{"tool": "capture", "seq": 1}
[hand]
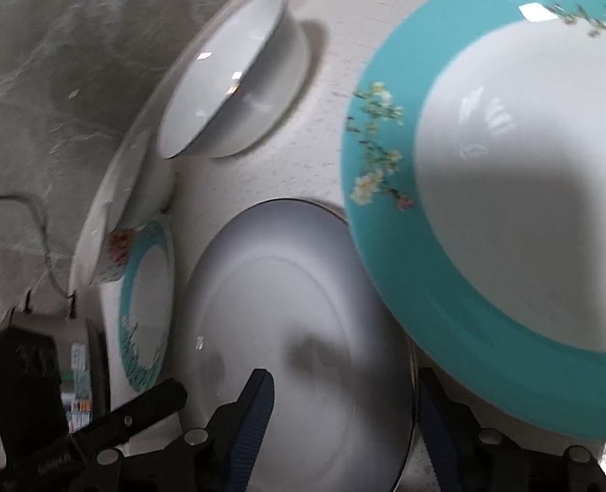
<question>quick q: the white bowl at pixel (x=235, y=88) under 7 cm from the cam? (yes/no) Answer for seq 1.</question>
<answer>no</answer>
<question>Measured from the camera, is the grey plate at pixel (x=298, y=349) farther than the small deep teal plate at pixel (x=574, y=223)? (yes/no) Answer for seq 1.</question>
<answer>yes</answer>
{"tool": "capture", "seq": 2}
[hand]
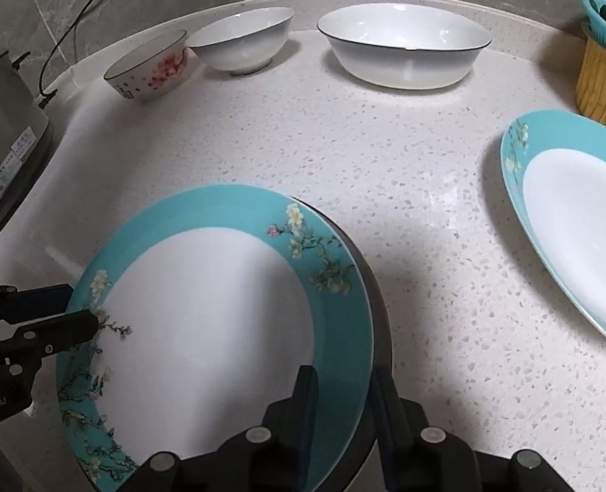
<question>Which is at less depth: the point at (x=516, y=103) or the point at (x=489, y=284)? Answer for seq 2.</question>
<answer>the point at (x=489, y=284)</answer>
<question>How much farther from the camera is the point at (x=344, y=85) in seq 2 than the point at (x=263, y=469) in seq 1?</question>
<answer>12.3 cm</answer>
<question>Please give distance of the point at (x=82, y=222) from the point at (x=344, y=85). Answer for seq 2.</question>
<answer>about 27.0 cm</answer>
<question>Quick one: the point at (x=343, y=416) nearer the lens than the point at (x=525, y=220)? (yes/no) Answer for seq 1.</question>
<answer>no</answer>
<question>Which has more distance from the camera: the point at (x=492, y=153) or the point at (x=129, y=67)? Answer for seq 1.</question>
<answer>the point at (x=129, y=67)</answer>
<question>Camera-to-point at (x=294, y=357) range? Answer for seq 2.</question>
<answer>about 14.4 cm</answer>
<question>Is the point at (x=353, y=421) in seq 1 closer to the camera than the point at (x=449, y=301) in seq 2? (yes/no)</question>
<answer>yes</answer>
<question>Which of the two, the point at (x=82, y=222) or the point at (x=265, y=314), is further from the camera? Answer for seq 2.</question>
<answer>the point at (x=82, y=222)</answer>
